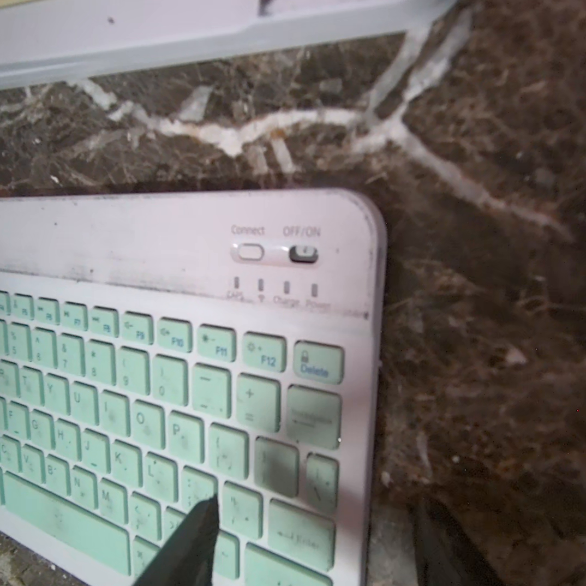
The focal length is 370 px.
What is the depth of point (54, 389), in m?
0.141
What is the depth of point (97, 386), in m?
0.130
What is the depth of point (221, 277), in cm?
10.2
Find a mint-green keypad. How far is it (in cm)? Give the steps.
Pixel: (210, 381)
Edge pixels: (210, 366), (210, 415)
Size in pixels = 415 - 366 = 49 px
Actual size: about 1.4 cm
Depth = focal length * actual size / size in pixels = 370 * 1.4 / 49 = 10.6 cm
